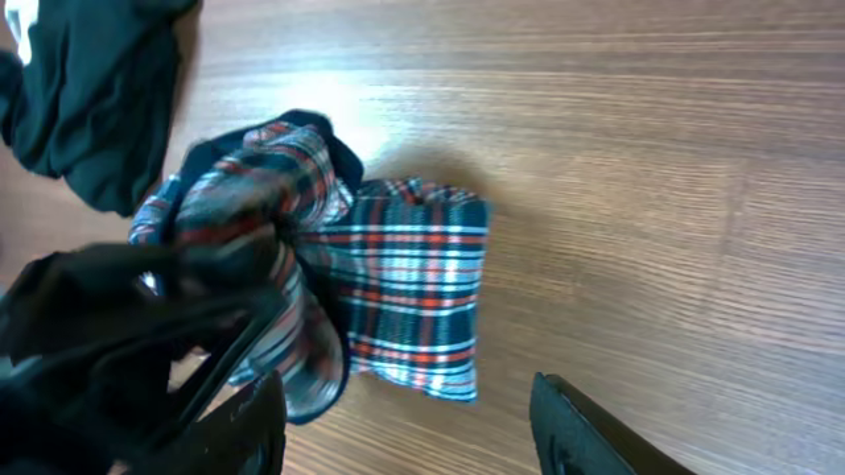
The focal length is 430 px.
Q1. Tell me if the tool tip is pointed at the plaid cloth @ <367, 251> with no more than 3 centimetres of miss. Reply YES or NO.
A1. NO

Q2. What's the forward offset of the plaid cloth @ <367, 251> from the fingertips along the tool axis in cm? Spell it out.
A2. Fifteen centimetres

